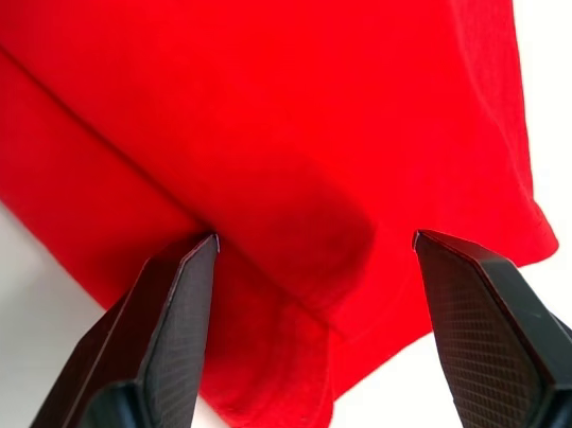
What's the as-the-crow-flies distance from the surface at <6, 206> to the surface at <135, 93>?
About 1.3 in, straight-line.

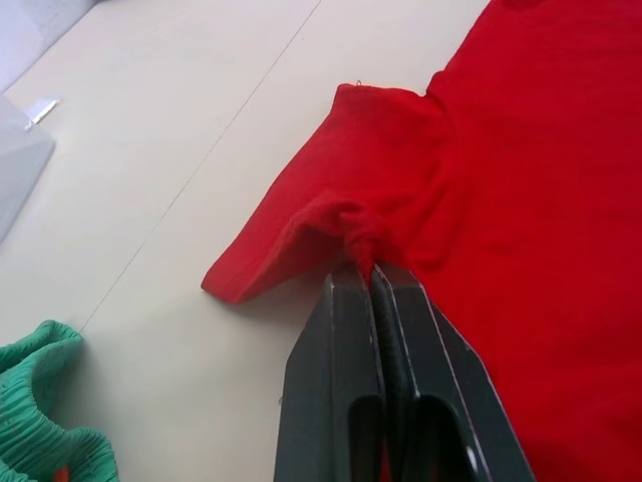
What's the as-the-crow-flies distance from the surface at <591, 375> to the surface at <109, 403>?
About 7.0 in, straight-line.

